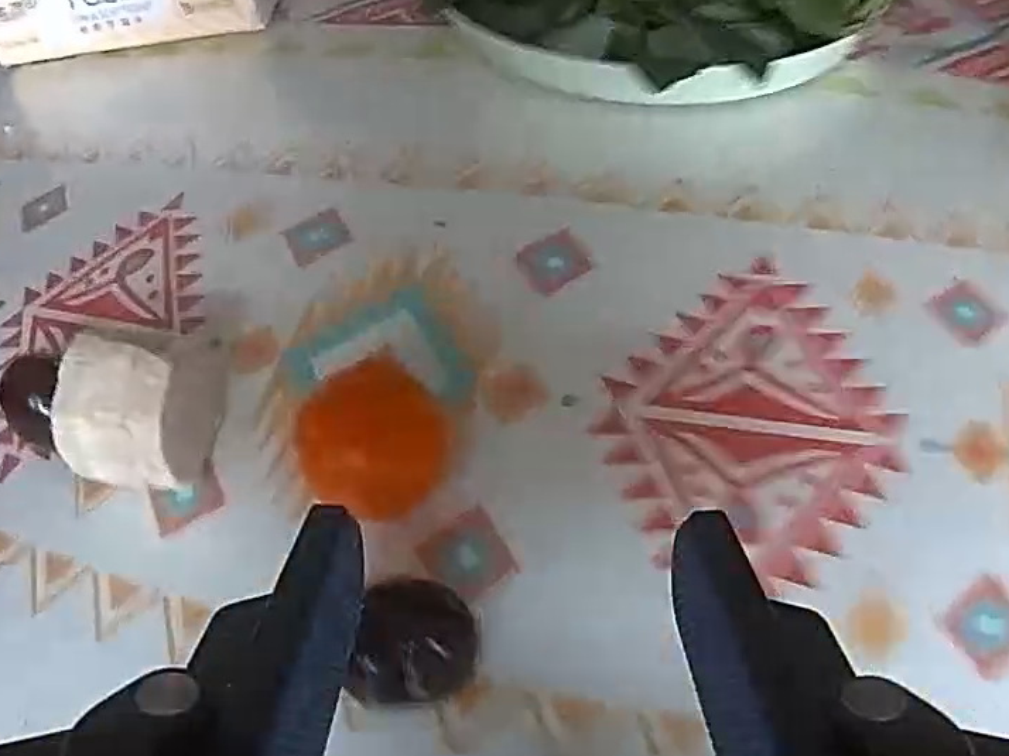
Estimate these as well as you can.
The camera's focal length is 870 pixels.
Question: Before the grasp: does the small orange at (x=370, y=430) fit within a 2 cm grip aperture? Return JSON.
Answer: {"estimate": false}

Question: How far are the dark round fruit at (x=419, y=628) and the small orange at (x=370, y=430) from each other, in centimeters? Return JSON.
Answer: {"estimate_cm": 4.2}

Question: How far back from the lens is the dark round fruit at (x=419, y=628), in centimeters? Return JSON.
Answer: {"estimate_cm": 14.9}

